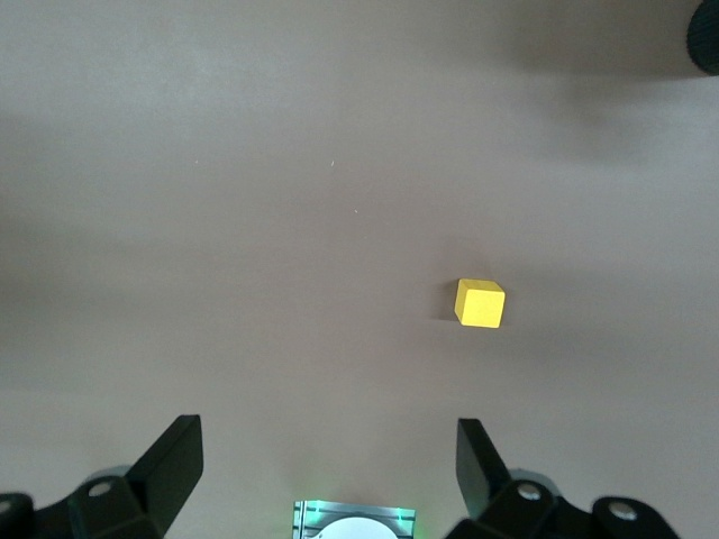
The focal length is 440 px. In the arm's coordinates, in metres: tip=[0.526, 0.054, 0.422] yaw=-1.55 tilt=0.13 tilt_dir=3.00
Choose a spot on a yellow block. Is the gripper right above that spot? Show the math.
Yellow block: pixel (480, 298)
Going straight down, the gripper lands at: (357, 239)
Gap right in the image ≈ 0.155 m
Gap up in the image ≈ -0.067 m
Image right, in the arm's axes = (cos(yaw), sin(yaw)) = (cos(-1.55), sin(-1.55)) = (0.021, -1.000)
Image up, in the arm's axes = (-sin(yaw), cos(yaw)) = (1.000, 0.021)
Move = gap right × image right + gap up × image up = 0.155 × (0.021, -1.000) + (-0.067) × (1.000, 0.021) = (-0.064, -0.156) m
Target = tip + move = (0.526, 0.054) + (-0.064, -0.156) = (0.462, -0.102) m
Distance to move = √((-0.064)² + (-0.156)²) = 0.169 m
Lined up (within 0.02 m)? 0.169 ≥ 0.02, so no
